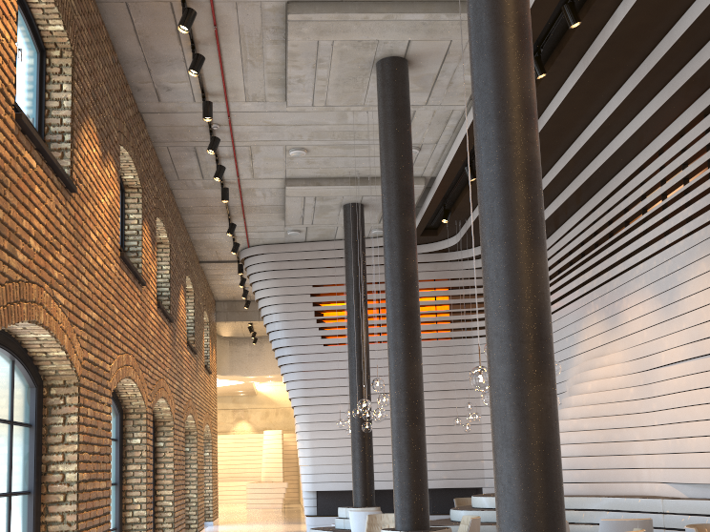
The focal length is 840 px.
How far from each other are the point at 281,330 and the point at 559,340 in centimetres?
612

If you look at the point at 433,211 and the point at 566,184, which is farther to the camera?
the point at 433,211

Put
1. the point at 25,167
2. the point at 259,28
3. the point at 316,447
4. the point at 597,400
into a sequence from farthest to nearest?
the point at 316,447 → the point at 597,400 → the point at 259,28 → the point at 25,167

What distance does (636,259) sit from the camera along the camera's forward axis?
1138 cm

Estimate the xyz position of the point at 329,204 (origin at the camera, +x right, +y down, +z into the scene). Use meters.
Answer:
(-0.45, -1.08, 15.09)

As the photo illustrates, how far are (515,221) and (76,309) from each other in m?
4.25

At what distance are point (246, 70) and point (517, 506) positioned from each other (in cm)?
722

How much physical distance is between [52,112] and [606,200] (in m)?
8.43

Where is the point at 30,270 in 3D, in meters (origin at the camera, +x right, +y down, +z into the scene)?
(-2.36, 0.03, 6.05)

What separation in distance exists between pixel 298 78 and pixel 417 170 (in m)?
4.11

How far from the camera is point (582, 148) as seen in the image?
1178 cm

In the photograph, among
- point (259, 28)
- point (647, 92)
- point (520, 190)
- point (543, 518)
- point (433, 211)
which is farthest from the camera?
point (433, 211)

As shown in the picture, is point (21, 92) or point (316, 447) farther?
point (316, 447)

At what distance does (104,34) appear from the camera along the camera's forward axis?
916cm

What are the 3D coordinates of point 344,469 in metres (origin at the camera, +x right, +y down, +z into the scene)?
(-0.22, 4.24, 17.23)

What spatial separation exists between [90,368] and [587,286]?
8.14 meters

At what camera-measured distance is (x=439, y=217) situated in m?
16.4

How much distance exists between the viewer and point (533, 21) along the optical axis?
9161mm

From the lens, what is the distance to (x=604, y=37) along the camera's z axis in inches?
366

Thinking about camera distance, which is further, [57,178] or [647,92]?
[647,92]

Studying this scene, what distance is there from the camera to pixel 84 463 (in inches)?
291

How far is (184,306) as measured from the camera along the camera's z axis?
15904 mm

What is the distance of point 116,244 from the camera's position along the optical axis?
30.7 ft
